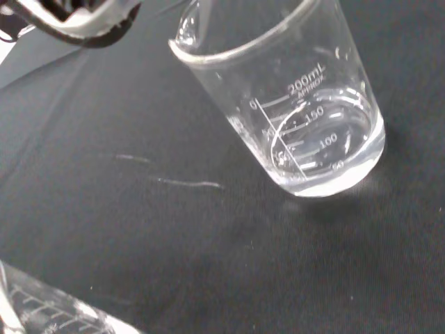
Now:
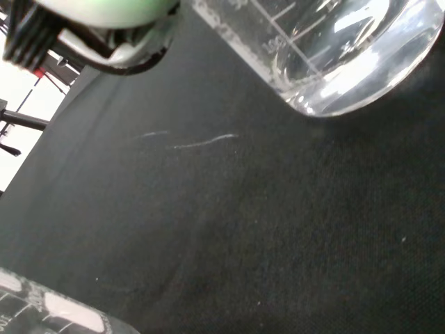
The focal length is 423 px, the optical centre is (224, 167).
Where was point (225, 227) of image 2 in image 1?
[219, 265]
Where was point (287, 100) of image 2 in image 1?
[273, 178]
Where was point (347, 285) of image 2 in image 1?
[316, 322]
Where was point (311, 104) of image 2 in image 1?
[290, 186]
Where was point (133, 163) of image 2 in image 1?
[111, 182]
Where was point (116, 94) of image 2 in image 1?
[73, 95]
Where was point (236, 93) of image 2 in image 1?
[218, 146]
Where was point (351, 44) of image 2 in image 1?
[326, 158]
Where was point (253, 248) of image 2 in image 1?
[245, 285]
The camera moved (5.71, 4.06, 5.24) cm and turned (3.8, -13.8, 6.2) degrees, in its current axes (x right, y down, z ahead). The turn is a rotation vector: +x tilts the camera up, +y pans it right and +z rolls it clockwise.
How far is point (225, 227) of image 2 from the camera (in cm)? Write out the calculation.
Same point in image 1: (219, 265)
Lens distortion: small
With the camera's turn undone = (219, 265) rotated by (-3.8, 13.8, -6.2) degrees = (336, 293)
Disparity in x = 336 - 225 = 111 px
Pixels from centre = 336 - 224 = 112 px
Depth = (focal length × move right - pixels from centre × move ahead) / disparity = (423 × 5.71 - 112 × 5.24) / 111 = (2415.33 - 586.88) / 111 = 1828.45 / 111 = 16.5 cm
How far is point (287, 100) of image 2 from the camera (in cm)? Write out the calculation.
Same point in image 1: (273, 178)
Lens distortion: small
With the camera's turn undone = (273, 178) rotated by (-3.8, 13.8, -6.2) degrees = (384, 196)
Disparity in x = 384 - 287 = 97 px
Pixels from centre = 384 - 224 = 160 px
Depth = (focal length × move right - pixels from centre × move ahead) / disparity = (423 × 5.71 - 160 × 5.24) / 97 = (2415.33 - 838.4) / 97 = 1576.93 / 97 = 16.3 cm
